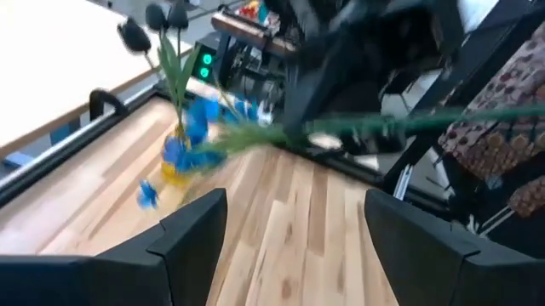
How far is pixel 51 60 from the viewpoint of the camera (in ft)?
2.441

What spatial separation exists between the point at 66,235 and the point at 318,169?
1.927 ft

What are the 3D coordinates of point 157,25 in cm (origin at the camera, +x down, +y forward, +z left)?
(-20.2, 42.3, 18.0)

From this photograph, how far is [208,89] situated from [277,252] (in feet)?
1.925

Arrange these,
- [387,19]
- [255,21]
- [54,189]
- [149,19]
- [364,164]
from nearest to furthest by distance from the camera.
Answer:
[387,19], [149,19], [54,189], [364,164], [255,21]

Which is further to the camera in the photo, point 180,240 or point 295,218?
point 295,218

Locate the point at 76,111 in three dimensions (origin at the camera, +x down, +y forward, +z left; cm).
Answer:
(-10.3, 64.4, 46.7)

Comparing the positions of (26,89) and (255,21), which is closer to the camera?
(26,89)

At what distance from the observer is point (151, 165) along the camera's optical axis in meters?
0.591

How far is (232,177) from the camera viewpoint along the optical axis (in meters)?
0.652

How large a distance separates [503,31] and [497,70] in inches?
3.14

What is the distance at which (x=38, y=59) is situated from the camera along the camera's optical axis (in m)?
0.728

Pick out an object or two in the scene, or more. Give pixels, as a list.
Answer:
- blue sprig (199, 119)

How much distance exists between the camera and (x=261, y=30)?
66.58 inches

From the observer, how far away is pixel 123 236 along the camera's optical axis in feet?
1.498

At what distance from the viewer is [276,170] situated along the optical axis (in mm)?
723

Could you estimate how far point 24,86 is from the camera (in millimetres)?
637

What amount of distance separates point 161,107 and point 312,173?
453 mm
